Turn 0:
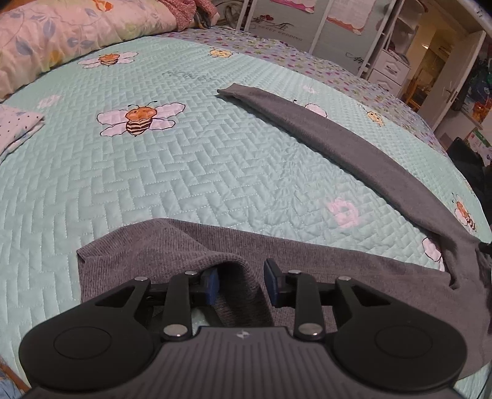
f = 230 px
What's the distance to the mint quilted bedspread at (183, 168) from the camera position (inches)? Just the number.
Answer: 10.4
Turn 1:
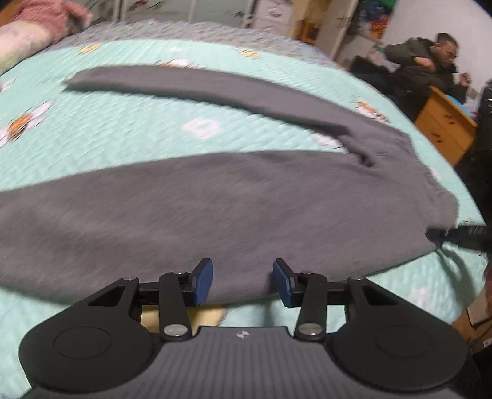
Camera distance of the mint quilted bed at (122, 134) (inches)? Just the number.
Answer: 9.6
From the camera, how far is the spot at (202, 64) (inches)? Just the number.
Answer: 18.9
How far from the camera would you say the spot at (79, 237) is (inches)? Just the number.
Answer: 5.9
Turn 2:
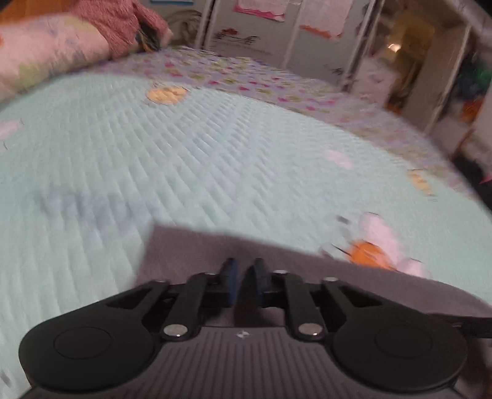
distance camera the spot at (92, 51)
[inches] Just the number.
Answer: 18.6
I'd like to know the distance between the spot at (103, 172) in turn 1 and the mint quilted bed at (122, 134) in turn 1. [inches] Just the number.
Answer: 2.8
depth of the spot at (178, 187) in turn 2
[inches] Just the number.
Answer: 8.1
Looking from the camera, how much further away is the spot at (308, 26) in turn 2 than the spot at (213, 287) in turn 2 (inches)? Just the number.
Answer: 50.9
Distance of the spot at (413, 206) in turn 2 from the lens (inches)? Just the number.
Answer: 12.0
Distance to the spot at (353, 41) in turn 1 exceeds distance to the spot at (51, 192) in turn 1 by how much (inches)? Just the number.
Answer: 69.9
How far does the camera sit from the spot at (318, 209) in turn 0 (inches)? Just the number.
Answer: 10.6
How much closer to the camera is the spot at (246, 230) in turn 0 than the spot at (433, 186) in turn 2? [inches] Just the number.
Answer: 7.6
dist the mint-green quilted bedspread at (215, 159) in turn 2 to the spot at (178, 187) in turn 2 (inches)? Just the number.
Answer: 2.5
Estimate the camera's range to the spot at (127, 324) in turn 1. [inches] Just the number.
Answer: 2.3
